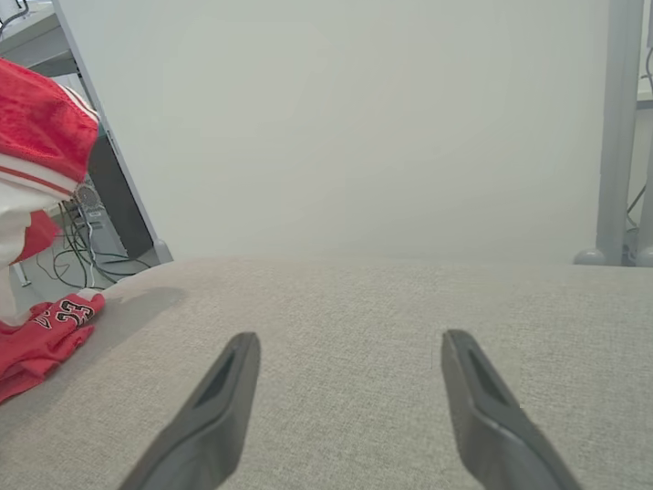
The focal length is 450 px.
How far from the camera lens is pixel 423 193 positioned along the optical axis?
2.353 ft

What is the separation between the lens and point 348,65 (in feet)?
2.29

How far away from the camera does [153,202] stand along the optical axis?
108.9cm

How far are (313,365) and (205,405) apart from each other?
0.20 metres

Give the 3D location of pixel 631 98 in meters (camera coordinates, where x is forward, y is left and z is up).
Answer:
(0.532, -0.355, 0.171)

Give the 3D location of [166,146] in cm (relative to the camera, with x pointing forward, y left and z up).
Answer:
(98.4, 33.1, 20.0)

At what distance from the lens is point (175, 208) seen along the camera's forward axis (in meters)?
1.06

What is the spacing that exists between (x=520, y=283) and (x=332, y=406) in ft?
0.60

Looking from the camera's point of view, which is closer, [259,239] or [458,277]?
[458,277]

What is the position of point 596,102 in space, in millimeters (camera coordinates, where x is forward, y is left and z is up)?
(549, -324, 170)

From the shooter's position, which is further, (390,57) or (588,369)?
(390,57)

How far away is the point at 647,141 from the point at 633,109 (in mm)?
43

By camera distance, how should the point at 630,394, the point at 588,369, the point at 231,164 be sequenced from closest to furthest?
the point at 630,394
the point at 588,369
the point at 231,164

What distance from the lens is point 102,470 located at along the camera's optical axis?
23.7 centimetres

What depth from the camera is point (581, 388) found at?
0.21 meters

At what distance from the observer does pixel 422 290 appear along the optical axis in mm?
351

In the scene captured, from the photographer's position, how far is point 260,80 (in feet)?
2.60

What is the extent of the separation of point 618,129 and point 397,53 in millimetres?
301

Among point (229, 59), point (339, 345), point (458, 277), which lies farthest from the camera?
point (229, 59)

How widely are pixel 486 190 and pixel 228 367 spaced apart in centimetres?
63.3

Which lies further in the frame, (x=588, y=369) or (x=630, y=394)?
(x=588, y=369)

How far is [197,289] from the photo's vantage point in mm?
453

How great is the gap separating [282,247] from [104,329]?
1.745ft
